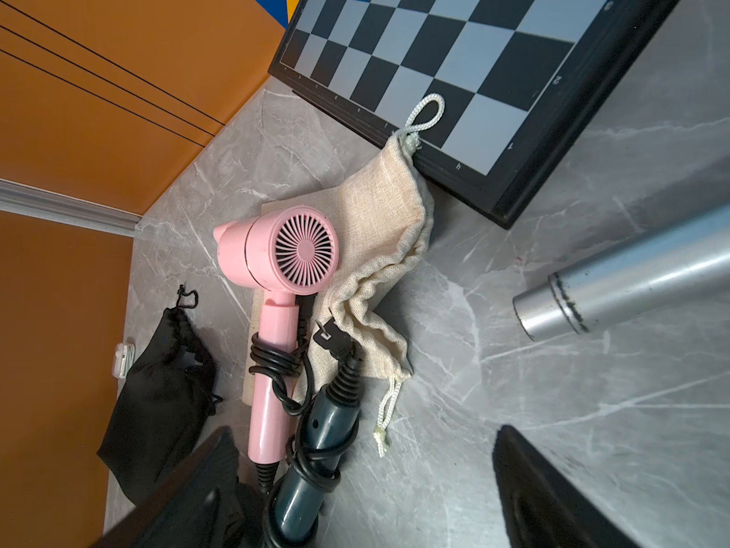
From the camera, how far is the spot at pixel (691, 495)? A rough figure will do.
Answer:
13 cm
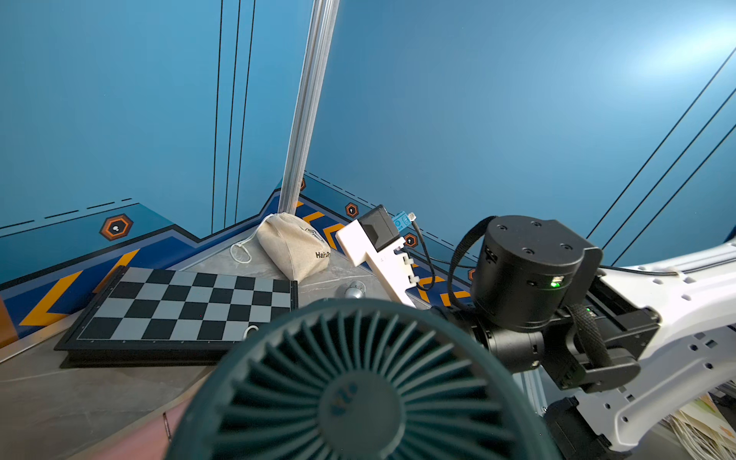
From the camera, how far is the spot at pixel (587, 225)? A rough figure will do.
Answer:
57 cm
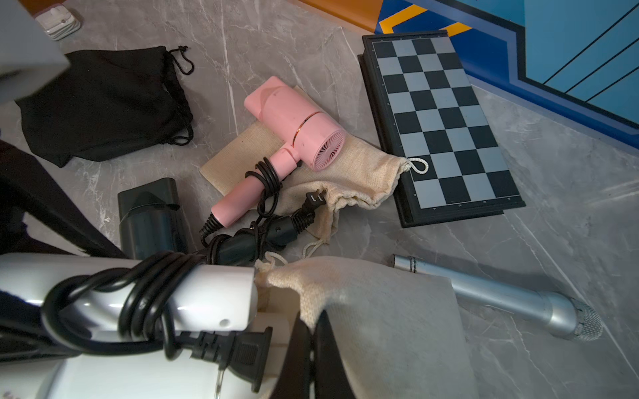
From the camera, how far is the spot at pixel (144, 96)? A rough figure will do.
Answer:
32 cm
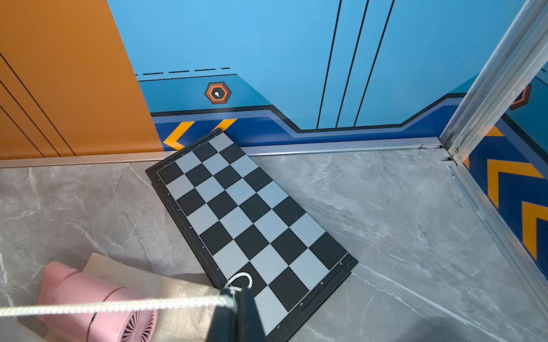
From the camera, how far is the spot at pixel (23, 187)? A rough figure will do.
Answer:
43 cm
